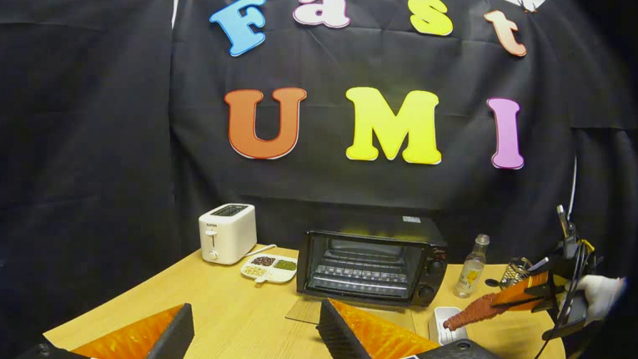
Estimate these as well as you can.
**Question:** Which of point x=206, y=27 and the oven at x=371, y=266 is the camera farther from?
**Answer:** Point x=206, y=27 is the farther one.

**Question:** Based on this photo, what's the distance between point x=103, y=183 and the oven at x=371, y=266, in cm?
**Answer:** It's about 89.8 cm.

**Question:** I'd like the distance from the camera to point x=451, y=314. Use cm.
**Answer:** It's 46.2 cm away.

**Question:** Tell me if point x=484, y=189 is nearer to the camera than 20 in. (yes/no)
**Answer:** no

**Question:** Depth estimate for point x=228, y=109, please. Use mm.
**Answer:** The camera is 942 mm from point x=228, y=109.

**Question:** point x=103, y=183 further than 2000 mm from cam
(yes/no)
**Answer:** no

